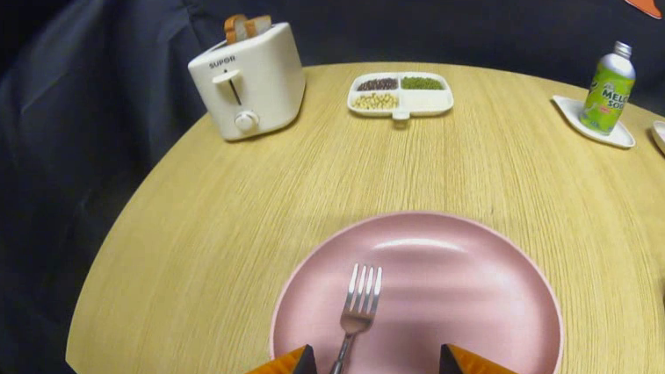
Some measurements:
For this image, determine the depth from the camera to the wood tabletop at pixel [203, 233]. It's roughly 29.5 centimeters from the lens.
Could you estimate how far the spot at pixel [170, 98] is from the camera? Close to 72.2 centimeters.
